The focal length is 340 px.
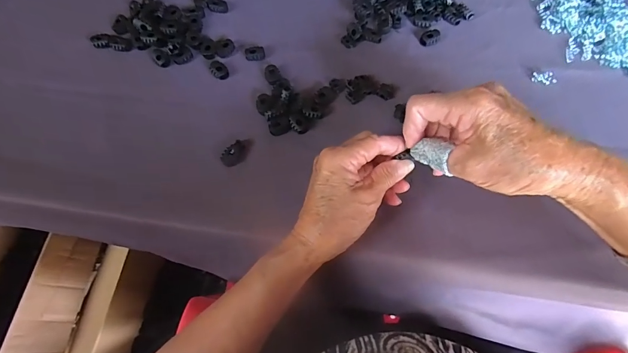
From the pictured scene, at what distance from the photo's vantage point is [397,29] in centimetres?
39.6

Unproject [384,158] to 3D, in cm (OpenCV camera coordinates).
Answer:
(6.4, -1.6, 30.9)

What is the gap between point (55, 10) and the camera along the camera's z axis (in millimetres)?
451

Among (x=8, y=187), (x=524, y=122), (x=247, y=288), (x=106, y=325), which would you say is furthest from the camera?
(x=106, y=325)

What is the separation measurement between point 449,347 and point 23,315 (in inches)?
27.97

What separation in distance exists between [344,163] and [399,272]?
5.24 inches

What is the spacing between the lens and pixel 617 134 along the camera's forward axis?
35.0cm

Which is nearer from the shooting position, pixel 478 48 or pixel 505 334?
pixel 505 334

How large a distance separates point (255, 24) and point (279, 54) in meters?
0.054

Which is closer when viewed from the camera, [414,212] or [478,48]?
[414,212]

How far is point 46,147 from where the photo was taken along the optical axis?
38.0 cm

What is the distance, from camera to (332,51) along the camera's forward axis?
391 mm

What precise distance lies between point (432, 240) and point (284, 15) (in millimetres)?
310

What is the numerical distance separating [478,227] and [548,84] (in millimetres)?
185

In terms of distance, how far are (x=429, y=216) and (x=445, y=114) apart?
0.354 ft

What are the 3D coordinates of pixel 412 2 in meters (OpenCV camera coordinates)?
(0.114, -0.202, 0.391)

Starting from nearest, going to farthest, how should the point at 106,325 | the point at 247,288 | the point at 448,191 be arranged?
the point at 247,288
the point at 448,191
the point at 106,325

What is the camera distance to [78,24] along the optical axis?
1.473ft

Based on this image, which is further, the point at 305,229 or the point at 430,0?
the point at 430,0

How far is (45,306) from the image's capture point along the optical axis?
2.097 ft

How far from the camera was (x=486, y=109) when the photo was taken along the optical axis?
0.228 m

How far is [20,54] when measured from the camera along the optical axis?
0.426 meters

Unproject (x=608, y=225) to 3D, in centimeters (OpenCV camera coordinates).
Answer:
(19.2, 3.2, 22.0)
